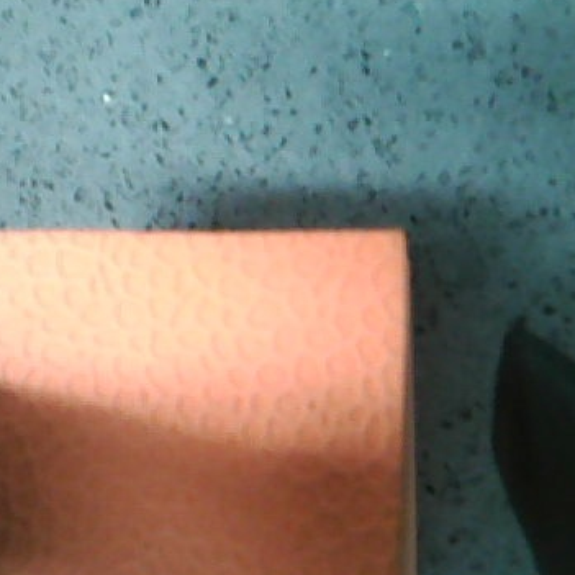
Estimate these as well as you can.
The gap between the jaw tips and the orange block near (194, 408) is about 0.017 m.
